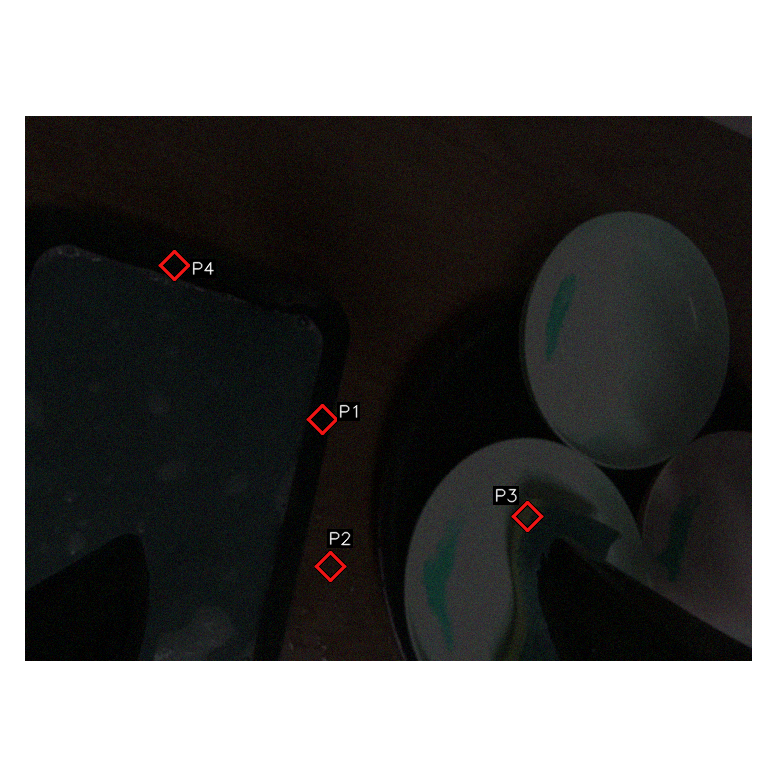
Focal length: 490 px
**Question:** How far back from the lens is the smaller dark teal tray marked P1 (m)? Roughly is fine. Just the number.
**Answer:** 0.30

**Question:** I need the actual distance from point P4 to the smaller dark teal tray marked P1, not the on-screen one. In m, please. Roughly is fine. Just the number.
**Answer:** 0.13

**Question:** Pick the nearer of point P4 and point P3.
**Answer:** point P4

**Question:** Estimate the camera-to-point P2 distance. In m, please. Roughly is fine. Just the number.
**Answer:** 0.30

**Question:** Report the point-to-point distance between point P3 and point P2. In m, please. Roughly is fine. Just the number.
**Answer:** 0.13

